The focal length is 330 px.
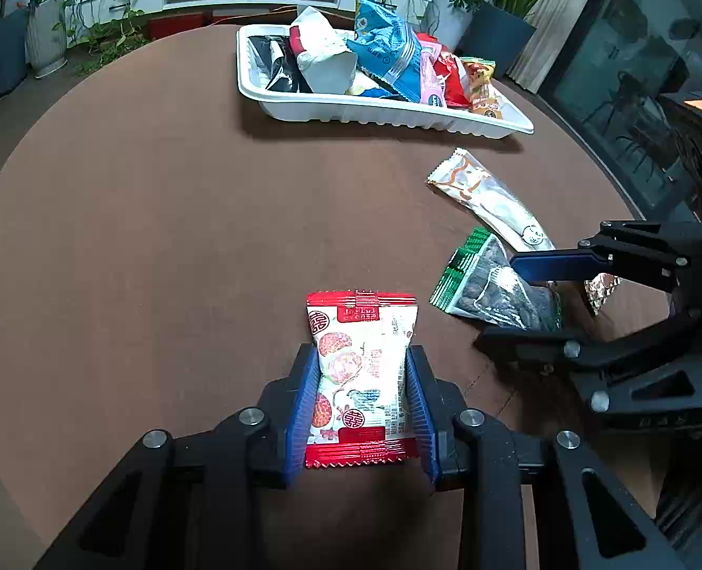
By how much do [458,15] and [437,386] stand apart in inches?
78.62

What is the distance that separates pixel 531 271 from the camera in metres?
0.156

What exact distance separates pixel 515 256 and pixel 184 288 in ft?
0.530

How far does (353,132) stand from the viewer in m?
0.200

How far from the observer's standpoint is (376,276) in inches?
5.64

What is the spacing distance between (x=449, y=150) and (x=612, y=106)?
236.9cm

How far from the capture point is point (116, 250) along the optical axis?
11.8cm

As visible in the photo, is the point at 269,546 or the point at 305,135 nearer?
the point at 269,546

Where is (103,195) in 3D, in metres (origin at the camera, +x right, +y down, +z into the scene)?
(-0.131, -0.046, 0.130)

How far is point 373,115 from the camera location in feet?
0.646

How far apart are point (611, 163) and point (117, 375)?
2.464 m

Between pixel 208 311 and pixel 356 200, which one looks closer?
pixel 208 311

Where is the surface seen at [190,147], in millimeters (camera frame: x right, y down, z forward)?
(-93, -78, 160)

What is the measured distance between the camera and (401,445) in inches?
3.89

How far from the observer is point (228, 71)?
0.712 ft

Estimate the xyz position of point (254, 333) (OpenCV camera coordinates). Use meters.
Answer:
(-0.036, 0.018, 0.117)

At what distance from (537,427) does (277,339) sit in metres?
0.122

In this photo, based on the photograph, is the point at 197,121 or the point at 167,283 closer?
the point at 167,283

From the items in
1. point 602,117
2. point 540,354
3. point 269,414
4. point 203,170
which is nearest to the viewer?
point 269,414

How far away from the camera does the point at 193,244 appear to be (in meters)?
0.130

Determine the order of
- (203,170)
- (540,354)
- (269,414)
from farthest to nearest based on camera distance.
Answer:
1. (203,170)
2. (540,354)
3. (269,414)

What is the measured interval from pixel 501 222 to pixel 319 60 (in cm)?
15.3

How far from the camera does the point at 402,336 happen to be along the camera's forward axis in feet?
0.356
